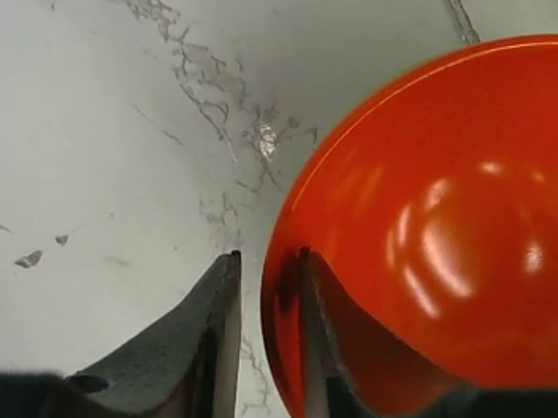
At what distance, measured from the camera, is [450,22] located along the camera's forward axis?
192 mm

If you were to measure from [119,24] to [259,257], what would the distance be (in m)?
0.091

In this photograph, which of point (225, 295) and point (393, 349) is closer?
point (393, 349)

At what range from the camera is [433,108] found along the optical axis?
0.145 m

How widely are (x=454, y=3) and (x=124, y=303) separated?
0.500ft

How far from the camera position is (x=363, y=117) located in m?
0.137

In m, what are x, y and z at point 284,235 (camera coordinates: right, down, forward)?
(0.001, 0.006, 0.138)

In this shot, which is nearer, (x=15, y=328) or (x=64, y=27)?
(x=64, y=27)

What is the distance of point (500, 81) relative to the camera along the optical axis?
0.139 meters

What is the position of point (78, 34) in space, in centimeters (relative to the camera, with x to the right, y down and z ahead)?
(-6.7, -5.9, 20.5)

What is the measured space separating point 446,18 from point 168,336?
0.144 m

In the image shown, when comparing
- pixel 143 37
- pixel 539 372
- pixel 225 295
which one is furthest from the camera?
pixel 143 37

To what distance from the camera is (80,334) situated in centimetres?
23.3

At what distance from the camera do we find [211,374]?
89 mm

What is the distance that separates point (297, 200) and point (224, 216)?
0.080 m

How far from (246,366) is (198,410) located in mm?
156

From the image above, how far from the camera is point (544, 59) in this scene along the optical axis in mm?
132

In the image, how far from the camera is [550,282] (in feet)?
0.540

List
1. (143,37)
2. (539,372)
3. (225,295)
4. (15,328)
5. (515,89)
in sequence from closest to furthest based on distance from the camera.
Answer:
(225,295) → (515,89) → (539,372) → (143,37) → (15,328)

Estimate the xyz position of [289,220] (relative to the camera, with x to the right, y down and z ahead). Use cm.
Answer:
(0.2, 0.3, 13.9)

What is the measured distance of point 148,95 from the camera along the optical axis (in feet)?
0.681

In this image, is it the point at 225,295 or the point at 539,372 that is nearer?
the point at 225,295

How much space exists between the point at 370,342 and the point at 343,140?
60 mm
